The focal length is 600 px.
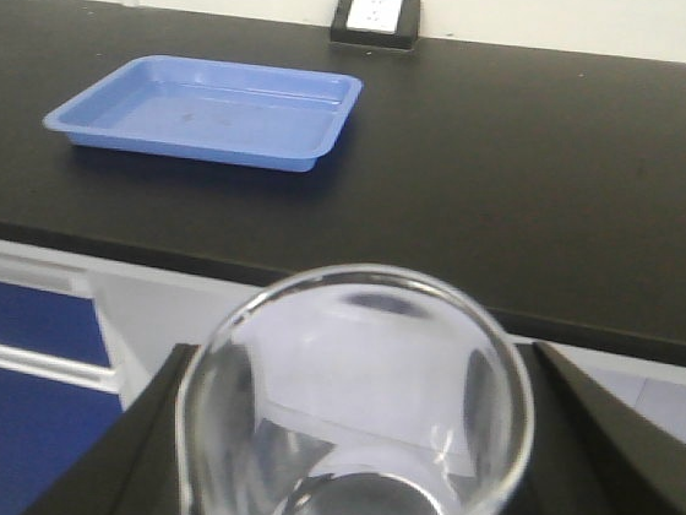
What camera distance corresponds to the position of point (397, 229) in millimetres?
578

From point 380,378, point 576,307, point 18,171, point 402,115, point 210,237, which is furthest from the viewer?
point 402,115

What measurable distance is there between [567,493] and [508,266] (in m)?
0.465

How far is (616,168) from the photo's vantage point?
2.260 ft

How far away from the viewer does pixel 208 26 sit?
1.106 meters

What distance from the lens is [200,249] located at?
54.4 centimetres

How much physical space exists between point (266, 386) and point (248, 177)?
0.552 m

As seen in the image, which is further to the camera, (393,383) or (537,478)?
(393,383)

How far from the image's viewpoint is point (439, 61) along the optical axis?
0.986m

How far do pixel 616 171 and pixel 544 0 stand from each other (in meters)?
0.479

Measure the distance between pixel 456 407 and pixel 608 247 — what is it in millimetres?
497

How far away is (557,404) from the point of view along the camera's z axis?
0.096m

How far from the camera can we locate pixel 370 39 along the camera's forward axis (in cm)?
103.8

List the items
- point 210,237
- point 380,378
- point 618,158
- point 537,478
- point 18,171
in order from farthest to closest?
point 618,158
point 18,171
point 210,237
point 380,378
point 537,478

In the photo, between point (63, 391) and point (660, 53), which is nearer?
point (63, 391)

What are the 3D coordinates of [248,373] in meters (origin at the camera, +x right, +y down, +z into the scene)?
(-0.016, 0.020, 0.105)

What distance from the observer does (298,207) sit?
0.606m

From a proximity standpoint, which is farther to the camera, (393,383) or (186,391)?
(393,383)

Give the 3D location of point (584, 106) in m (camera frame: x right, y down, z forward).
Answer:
(0.343, -0.215, 0.842)

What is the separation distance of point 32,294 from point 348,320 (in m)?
0.647

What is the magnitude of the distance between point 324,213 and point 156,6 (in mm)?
837

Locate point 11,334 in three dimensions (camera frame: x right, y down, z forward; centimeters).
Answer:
(-38.3, 8.8, 72.3)

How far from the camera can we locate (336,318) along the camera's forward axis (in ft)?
0.390
